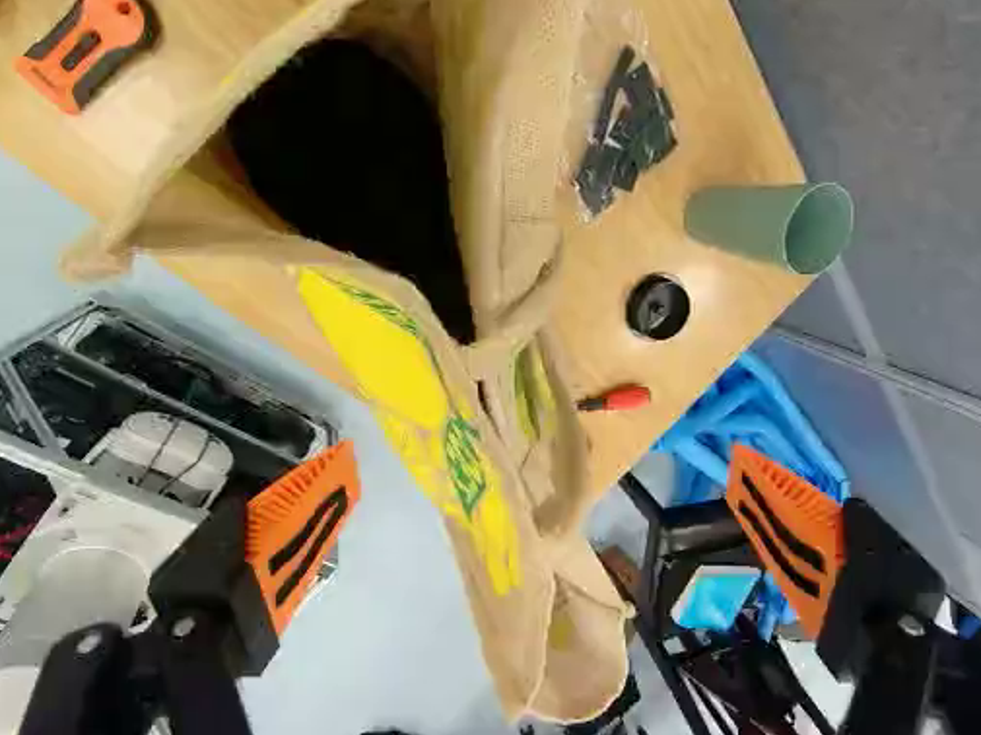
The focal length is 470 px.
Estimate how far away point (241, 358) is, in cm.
106.3
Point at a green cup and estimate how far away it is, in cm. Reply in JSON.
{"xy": [743, 218], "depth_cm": 47.9}
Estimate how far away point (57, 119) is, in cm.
34.9
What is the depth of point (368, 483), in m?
1.319
